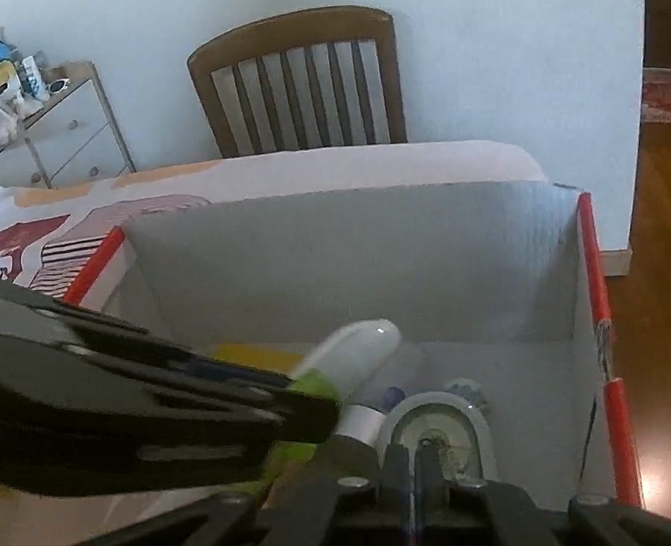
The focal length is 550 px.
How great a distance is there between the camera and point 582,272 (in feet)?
0.795

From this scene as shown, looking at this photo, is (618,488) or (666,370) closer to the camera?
(618,488)

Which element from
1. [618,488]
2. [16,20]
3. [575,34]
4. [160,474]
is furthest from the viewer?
[16,20]

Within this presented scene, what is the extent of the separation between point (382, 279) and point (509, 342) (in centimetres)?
8.6

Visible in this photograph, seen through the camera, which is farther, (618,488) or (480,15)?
(480,15)

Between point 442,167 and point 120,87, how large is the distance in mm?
1108

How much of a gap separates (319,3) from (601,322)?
1.093 meters

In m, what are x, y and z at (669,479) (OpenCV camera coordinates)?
(0.668, 0.409, 0.917)

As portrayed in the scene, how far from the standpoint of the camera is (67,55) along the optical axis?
49.79 inches

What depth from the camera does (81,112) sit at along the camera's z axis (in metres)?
1.239

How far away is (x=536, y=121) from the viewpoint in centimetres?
116.3

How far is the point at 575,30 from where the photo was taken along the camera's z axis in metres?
1.009

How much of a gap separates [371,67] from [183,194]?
2.319 ft

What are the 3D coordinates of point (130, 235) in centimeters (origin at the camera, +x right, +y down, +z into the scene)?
(-13.1, -2.5, 33.8)

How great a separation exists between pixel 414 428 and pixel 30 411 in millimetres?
176

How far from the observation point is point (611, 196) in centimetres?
123.9

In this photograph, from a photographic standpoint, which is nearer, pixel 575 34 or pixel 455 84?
pixel 575 34

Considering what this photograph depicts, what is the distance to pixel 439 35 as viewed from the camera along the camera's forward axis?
1089 mm

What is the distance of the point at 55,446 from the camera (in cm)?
10.2

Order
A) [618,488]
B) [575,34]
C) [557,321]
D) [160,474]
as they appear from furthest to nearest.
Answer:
[575,34]
[557,321]
[618,488]
[160,474]

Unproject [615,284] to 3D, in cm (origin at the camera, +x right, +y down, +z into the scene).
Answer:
(74.9, 1.9, 136.6)

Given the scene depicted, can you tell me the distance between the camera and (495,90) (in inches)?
44.80

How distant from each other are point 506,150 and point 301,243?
0.278m
